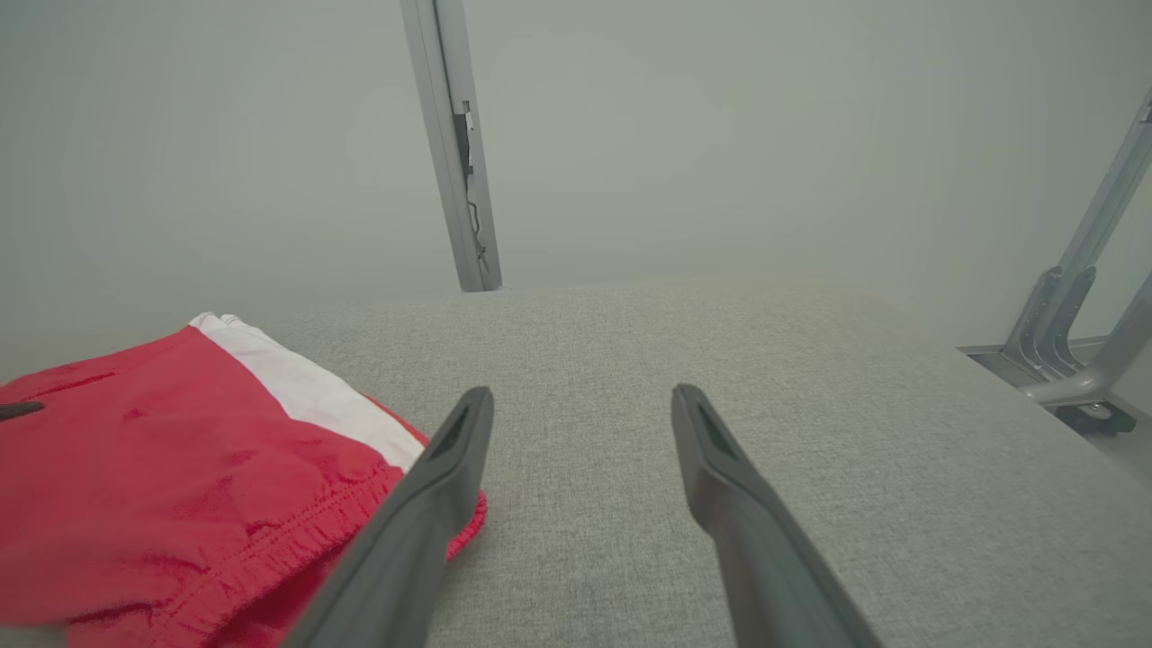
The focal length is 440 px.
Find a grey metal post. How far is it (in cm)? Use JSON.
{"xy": [449, 134], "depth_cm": 59.2}
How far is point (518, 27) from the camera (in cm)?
53.4
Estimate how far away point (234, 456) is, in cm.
17.4
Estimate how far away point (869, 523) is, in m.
0.18
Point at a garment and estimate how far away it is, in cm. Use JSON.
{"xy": [180, 449], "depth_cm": 19.0}
